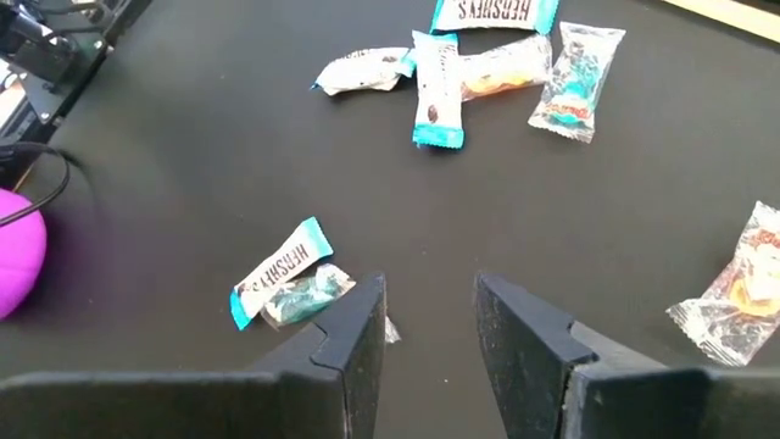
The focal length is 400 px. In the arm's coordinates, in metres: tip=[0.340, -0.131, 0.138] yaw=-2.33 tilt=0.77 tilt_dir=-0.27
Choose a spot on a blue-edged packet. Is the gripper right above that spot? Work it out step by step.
Blue-edged packet: at (305, 249)
Spot straight below the gripper: (515, 317)
Error right in the picture ≈ -0.144 m
Error up in the picture ≈ 0.052 m
Picture right, in the arm's axes = (cos(yaw), sin(yaw)) = (cos(-2.33), sin(-2.33)) = (-0.688, -0.725)
Picture up, in the arm's axes = (-sin(yaw), cos(yaw)) = (0.725, -0.688)
Move = error right × picture right + error up × picture up = -0.144 × (-0.688, -0.725) + 0.052 × (0.725, -0.688) = (0.137, 0.069) m
New position = tip + move = (0.340, -0.131) + (0.137, 0.069) = (0.477, -0.062) m
Length of the move = √(0.137² + 0.069²) = 0.153 m
Lined up (within 0.02 m)? 0.153 ≥ 0.02, so no
